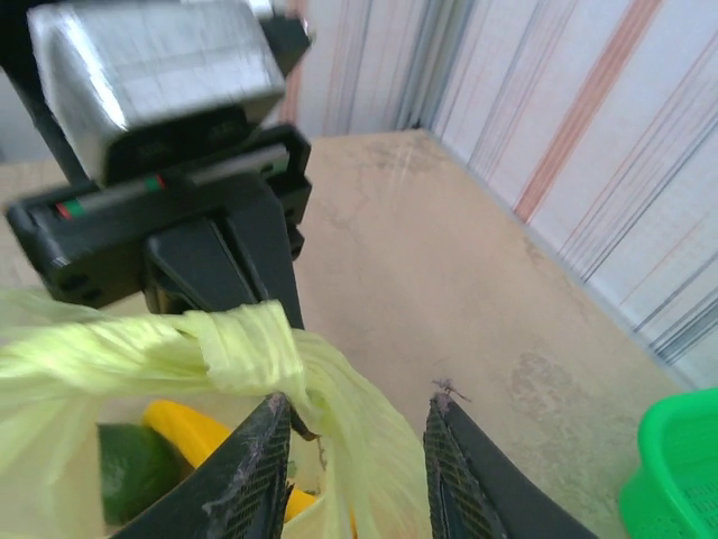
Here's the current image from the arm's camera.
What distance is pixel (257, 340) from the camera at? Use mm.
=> 106 mm
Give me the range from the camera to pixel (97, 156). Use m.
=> 0.094 m
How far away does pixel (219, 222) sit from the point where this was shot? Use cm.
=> 14.5 cm
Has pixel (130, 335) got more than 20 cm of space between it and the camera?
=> nope
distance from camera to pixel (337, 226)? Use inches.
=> 22.2 in
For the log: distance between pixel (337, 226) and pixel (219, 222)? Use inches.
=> 16.5 in
